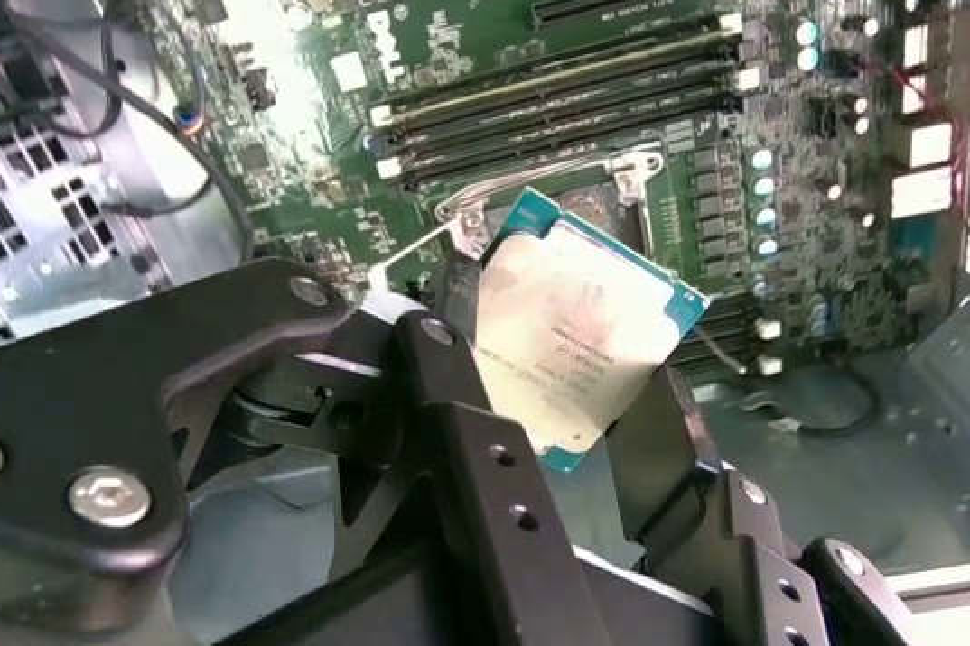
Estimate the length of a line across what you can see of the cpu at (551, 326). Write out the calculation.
Real span ≈ 4.3 cm
Edge pixels: (478, 275), (641, 389)
Apparent span = sqrt((641 - 478)^2 + (389 - 275)^2) = 199 px
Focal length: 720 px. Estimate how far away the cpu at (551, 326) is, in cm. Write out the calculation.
Distance = focal length * real span / apparent span = 720 * 4.3 / 199 = 15.6 cm
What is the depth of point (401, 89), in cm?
29.7
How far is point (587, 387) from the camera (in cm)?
15.3
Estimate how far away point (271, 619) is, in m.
0.06
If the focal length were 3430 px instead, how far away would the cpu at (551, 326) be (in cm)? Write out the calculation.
Distance = focal length * real span / apparent span = 3430 * 4.3 / 199 = 74.1 cm
